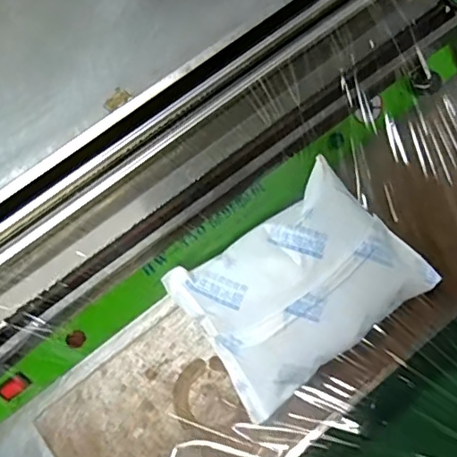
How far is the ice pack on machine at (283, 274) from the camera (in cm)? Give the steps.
Edges: (241, 402), (423, 257)
Real size ≈ 15.9 cm
Size in the image = √((423 - 241)² + (402 - 257)²) = 233 px
Focal length ≈ 540 px
Depth = focal length × real size / size in the image = 540 × 15.9 / 233 = 36.8 cm
